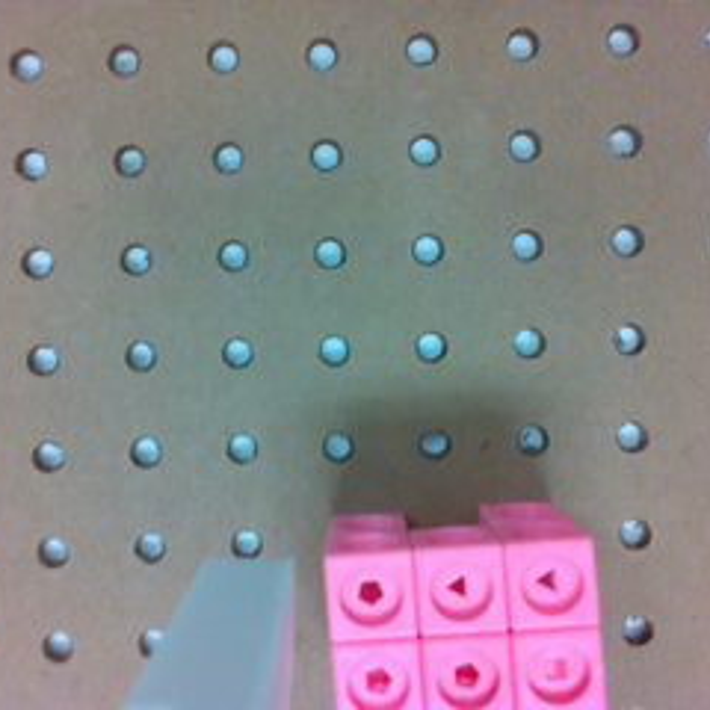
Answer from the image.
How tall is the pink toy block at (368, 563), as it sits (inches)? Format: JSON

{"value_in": 1.5}

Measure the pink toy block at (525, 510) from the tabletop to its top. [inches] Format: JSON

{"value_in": 0.7}

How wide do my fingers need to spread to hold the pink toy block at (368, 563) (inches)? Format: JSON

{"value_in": 0.7}

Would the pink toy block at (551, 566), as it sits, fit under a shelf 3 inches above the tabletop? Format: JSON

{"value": true}

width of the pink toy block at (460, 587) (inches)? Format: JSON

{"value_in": 0.7}

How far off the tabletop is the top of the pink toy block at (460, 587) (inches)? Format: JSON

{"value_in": 1.5}

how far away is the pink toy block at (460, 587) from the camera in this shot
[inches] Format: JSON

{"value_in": 7.8}

